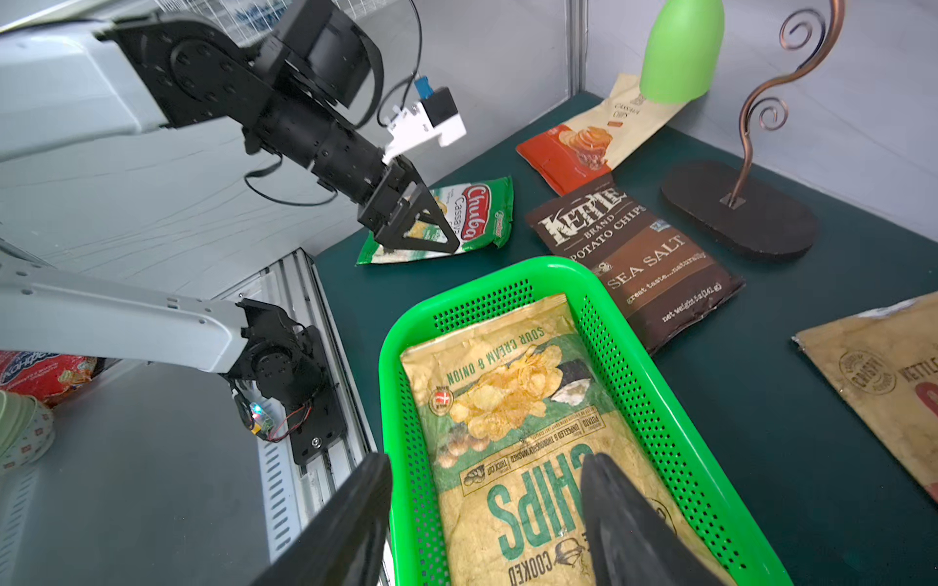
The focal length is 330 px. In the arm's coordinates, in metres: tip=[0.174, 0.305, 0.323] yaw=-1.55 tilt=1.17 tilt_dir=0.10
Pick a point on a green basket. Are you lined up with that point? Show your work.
Green basket: at (679, 454)
Going straight down, the gripper lands at: (538, 545)
Gap right in the picture ≈ 0.128 m
Gap up in the picture ≈ 0.057 m
Picture right, in the arm's axes = (cos(yaw), sin(yaw)) = (cos(-1.55), sin(-1.55)) = (0.021, -1.000)
Picture up, in the arm's axes = (-sin(yaw), cos(yaw)) = (1.000, 0.021)
Move = gap right × picture right + gap up × picture up = 0.128 × (0.021, -1.000) + 0.057 × (1.000, 0.021) = (0.060, -0.127) m
New position = tip + move = (0.174, 0.305) + (0.060, -0.127) = (0.234, 0.178) m
Length of the move = √(0.060² + (-0.127)²) = 0.140 m
Lined up (within 0.02 m)? 0.140 ≥ 0.02, so no
